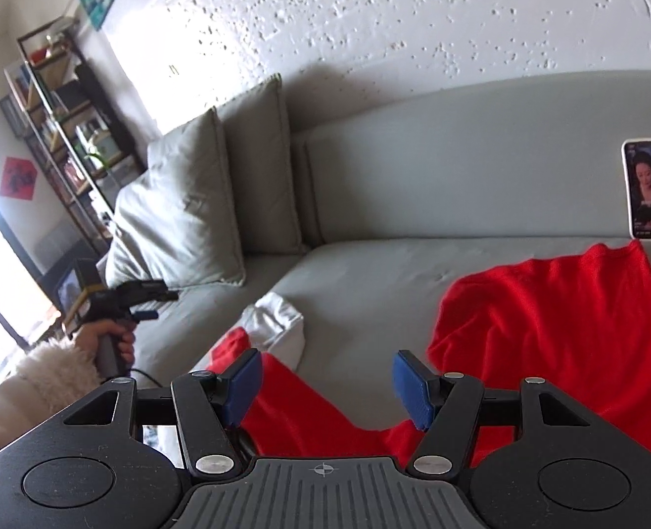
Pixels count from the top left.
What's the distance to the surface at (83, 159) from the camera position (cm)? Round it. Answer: It's about 159cm away.
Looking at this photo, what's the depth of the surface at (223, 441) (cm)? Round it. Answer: Looks like 6cm.
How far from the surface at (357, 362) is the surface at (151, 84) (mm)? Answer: It's about 1379mm.
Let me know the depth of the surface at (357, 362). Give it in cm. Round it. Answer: Roughly 52cm from the viewpoint.
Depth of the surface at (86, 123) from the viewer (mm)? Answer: It's 1545mm away.
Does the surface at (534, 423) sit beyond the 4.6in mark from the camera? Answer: no
